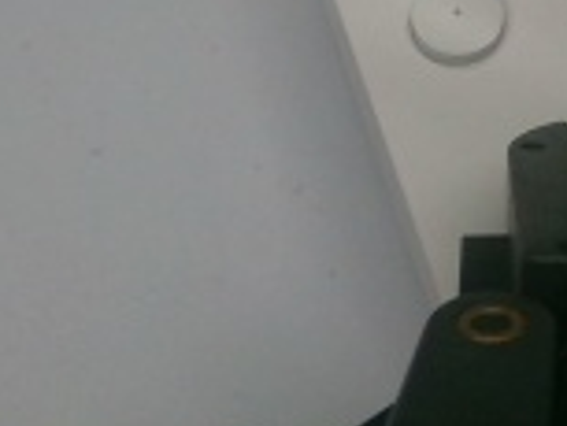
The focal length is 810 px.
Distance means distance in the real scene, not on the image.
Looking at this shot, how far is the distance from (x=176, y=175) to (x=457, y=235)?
76 millimetres

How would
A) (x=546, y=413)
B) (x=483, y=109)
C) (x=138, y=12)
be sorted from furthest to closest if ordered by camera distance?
(x=138, y=12) > (x=483, y=109) > (x=546, y=413)

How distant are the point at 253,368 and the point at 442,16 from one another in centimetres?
6.6

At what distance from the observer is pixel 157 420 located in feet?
0.468

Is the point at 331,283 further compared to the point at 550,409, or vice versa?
the point at 331,283

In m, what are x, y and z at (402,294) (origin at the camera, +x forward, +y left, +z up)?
(0.139, -0.020, -0.014)

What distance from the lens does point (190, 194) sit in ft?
0.499

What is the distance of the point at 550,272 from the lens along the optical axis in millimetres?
71

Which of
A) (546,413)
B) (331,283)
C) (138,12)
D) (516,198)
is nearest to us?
(546,413)

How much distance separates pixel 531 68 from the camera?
11.2 centimetres

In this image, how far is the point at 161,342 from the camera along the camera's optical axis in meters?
0.146

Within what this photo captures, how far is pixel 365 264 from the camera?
0.467ft

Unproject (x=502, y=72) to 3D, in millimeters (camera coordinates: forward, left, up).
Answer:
(113, -31, 20)

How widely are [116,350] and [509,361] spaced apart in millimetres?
94

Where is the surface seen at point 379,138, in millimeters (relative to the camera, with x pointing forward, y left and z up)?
(117, -14, 11)

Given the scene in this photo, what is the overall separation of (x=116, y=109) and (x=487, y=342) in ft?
0.353

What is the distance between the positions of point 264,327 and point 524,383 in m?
0.084

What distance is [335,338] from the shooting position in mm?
140

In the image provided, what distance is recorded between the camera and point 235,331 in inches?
5.67

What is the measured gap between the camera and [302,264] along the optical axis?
144mm

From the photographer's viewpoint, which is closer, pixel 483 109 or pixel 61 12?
pixel 483 109

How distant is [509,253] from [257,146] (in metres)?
0.077

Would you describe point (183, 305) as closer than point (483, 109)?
No
